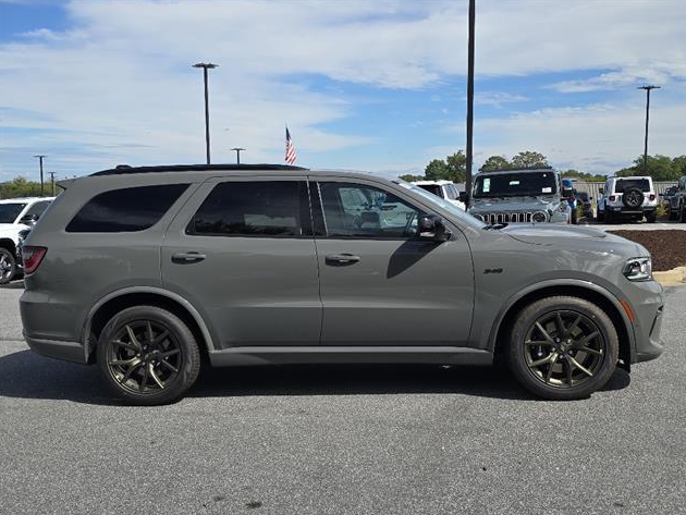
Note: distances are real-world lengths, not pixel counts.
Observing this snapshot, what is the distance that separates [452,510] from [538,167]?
12.0m

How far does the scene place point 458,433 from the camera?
14.2ft

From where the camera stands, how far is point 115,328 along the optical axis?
16.7 feet

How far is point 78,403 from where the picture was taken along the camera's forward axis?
17.5 feet

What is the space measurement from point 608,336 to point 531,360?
55cm

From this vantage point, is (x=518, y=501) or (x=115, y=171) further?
(x=115, y=171)

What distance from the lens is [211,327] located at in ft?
16.6

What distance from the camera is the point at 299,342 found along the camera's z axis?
504 centimetres

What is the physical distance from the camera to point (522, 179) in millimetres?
13691

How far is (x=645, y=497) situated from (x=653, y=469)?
363mm

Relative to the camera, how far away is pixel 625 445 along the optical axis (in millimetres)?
4055

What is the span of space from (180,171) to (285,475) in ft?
8.53

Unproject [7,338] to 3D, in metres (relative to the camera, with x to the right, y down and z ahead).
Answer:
(-3.89, 0.93, 7.89)

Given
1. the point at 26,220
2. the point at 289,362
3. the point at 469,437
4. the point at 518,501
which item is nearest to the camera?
the point at 518,501

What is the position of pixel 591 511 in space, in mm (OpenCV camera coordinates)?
(1195, 1219, 3271)

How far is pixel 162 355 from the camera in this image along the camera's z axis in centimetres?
514

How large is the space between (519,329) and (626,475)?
1.37 meters

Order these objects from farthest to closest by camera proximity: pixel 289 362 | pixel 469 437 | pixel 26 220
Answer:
pixel 26 220 > pixel 289 362 > pixel 469 437

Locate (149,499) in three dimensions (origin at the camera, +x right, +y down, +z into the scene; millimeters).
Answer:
(-1012, 1266, 3569)

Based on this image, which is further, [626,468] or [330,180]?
[330,180]

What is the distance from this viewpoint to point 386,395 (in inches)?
204

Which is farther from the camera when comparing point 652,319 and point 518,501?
point 652,319

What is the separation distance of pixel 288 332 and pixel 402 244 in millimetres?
1060
